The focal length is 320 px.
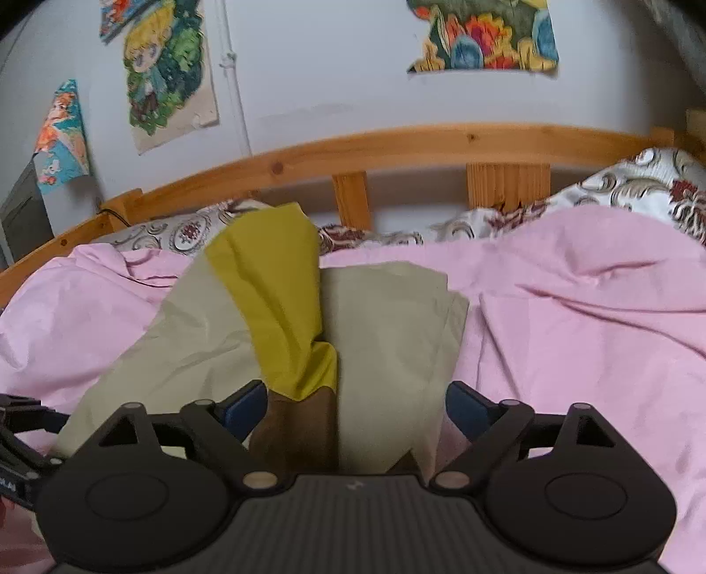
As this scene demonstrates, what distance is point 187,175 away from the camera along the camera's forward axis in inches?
23.11

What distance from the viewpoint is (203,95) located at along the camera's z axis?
0.49 metres

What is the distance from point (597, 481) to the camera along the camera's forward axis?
1.77 inches

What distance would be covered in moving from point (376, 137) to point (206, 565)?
18.23 inches

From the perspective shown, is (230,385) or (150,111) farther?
(150,111)

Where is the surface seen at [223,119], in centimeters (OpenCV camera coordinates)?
(-24.7, -34.6, 51.2)

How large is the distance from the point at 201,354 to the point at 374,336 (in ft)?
0.39

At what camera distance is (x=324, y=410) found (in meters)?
0.18

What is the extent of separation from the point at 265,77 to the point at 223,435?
587mm

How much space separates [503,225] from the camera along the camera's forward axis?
365 millimetres

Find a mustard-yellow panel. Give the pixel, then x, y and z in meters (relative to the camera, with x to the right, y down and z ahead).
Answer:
(274, 300), at (-0.054, -0.002, 0.215)

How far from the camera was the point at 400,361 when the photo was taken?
18.9cm

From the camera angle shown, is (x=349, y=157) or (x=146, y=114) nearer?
(x=349, y=157)

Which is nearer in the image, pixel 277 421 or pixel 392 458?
pixel 392 458

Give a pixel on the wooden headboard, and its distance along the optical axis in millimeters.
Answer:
(397, 141), 404 millimeters

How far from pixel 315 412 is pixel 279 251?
0.373 ft

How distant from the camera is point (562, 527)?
37 millimetres

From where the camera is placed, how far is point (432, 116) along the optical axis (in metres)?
0.43

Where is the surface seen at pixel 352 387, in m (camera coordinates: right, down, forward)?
(-0.002, 0.047, 0.186)

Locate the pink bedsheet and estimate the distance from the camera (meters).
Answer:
(574, 309), 0.225 meters
